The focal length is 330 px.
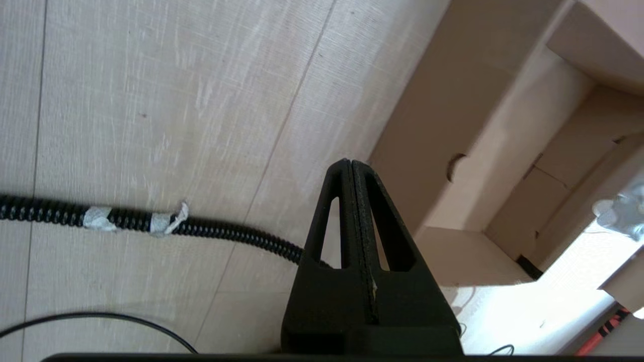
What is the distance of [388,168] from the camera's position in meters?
0.384

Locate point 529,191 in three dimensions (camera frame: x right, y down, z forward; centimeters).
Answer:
(35.1, 1.2, 54.2)

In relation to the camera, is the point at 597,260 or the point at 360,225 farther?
the point at 597,260

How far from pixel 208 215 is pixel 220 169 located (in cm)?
6.5

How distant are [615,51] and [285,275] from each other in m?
0.475

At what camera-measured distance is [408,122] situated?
364mm

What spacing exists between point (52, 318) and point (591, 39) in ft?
2.219

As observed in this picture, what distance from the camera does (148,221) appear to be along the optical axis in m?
0.342

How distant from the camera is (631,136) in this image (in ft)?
1.424

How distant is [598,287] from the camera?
107.9 centimetres

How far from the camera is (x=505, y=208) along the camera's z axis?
57.4 cm

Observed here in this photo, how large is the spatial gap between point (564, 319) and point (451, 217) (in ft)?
3.247

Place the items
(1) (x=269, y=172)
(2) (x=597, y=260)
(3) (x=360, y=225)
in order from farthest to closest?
(2) (x=597, y=260)
(1) (x=269, y=172)
(3) (x=360, y=225)

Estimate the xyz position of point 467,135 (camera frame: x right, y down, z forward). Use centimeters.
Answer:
(13.3, -4.5, 29.4)

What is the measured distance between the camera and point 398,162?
0.370 metres

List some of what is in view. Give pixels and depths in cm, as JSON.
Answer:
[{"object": "box", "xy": [453, 126], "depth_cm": 30.9}]

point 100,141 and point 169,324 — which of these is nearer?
point 100,141

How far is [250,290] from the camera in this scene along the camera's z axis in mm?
487
